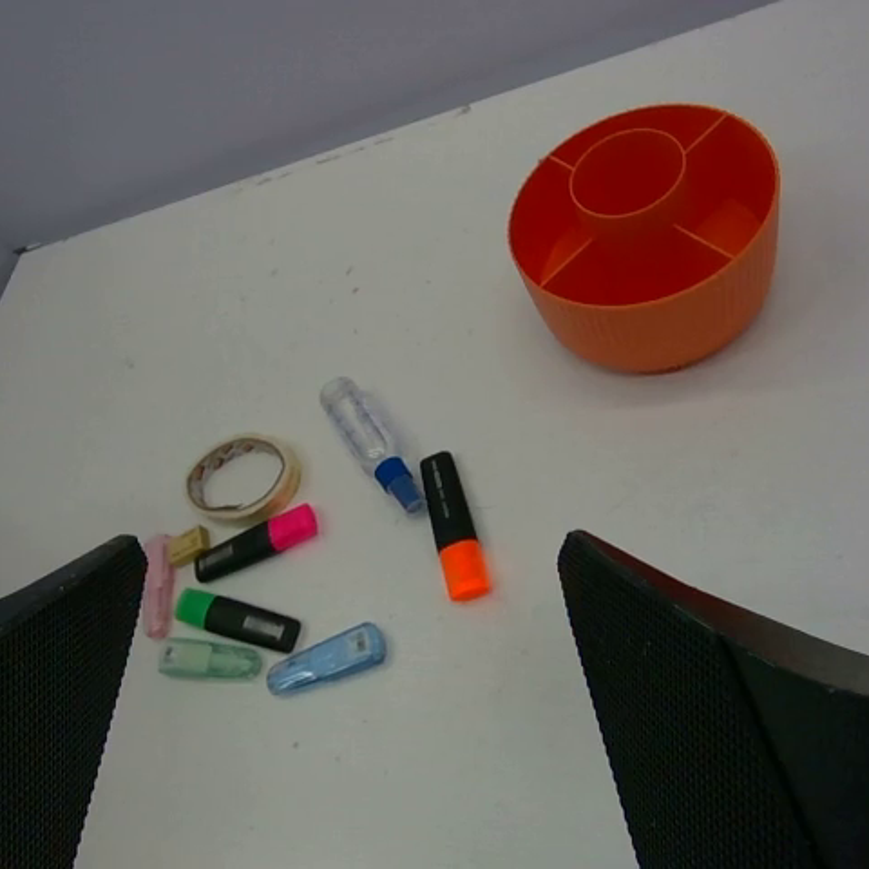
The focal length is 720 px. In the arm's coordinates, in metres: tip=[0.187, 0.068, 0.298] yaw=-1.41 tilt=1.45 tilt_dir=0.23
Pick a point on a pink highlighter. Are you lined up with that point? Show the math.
Pink highlighter: at (294, 525)
Going straight down, the gripper lands at: (623, 740)
Offset right in the picture ≈ -0.198 m
Offset up in the picture ≈ 0.159 m
Picture right, in the arm's axes = (cos(yaw), sin(yaw)) = (cos(-1.41), sin(-1.41)) = (0.160, -0.987)
Picture up, in the arm's axes = (-sin(yaw), cos(yaw)) = (0.987, 0.160)
Move = offset right × picture right + offset up × picture up = -0.198 × (0.160, -0.987) + 0.159 × (0.987, 0.160) = (0.125, 0.221) m
Goal = tip + move = (0.187, 0.068) + (0.125, 0.221) = (0.312, 0.289) m
Distance to move = √(0.125² + 0.221²) = 0.254 m
Lined up (within 0.02 m)? 0.254 ≥ 0.02, so no
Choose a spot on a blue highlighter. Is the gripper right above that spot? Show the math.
Blue highlighter: at (350, 652)
Going straight down, the gripper lands at: (623, 740)
Offset right in the picture ≈ -0.153 m
Offset up in the picture ≈ 0.062 m
Picture right, in the arm's axes = (cos(yaw), sin(yaw)) = (cos(-1.41), sin(-1.41)) = (0.160, -0.987)
Picture up, in the arm's axes = (-sin(yaw), cos(yaw)) = (0.987, 0.160)
Move = offset right × picture right + offset up × picture up = -0.153 × (0.160, -0.987) + 0.062 × (0.987, 0.160) = (0.037, 0.161) m
Goal = tip + move = (0.187, 0.068) + (0.037, 0.161) = (0.224, 0.229) m
Distance to move = √(0.037² + 0.161²) = 0.165 m
Lined up (within 0.02 m)? 0.165 ≥ 0.02, so no
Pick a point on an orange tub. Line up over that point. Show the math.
Orange tub: at (643, 227)
Going straight down, the gripper lands at: (623, 740)
Offset right in the picture ≈ 0.075 m
Offset up in the picture ≈ 0.246 m
Picture right, in the arm's axes = (cos(yaw), sin(yaw)) = (cos(-1.41), sin(-1.41)) = (0.160, -0.987)
Picture up, in the arm's axes = (-sin(yaw), cos(yaw)) = (0.987, 0.160)
Move = offset right × picture right + offset up × picture up = 0.075 × (0.160, -0.987) + 0.246 × (0.987, 0.160) = (0.255, -0.035) m
Goal = tip + move = (0.187, 0.068) + (0.255, -0.035) = (0.442, 0.033) m
Distance to move = √(0.255² + (-0.035)²) = 0.257 m
Lined up already (within 0.02 m)? 0.257 ≥ 0.02, so no
